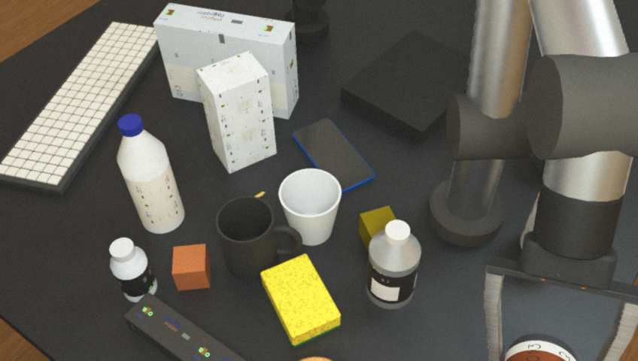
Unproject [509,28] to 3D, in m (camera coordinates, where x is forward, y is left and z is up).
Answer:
(0.673, -0.212, 0.169)

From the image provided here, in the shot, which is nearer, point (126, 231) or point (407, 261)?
point (407, 261)

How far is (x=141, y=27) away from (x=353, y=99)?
1.558 ft

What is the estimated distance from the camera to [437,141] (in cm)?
102.4

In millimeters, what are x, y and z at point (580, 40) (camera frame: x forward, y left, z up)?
(486, -209, 112)

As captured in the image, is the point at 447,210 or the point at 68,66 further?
the point at 68,66

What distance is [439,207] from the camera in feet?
2.917

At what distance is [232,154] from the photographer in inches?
37.66

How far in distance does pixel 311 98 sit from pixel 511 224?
418 millimetres

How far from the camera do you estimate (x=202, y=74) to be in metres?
0.883

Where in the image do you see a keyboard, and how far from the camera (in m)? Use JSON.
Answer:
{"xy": [80, 110], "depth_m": 1.064}

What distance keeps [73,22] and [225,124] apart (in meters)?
0.573

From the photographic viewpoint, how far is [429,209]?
2.956 ft

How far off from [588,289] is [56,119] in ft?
2.908

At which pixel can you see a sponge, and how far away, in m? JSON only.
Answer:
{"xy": [300, 300], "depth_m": 0.796}

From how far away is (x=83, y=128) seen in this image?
1.036 meters

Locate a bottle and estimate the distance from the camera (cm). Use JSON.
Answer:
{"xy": [149, 177], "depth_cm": 81.5}

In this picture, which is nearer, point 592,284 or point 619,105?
point 619,105

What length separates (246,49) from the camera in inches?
38.14

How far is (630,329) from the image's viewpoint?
537 mm
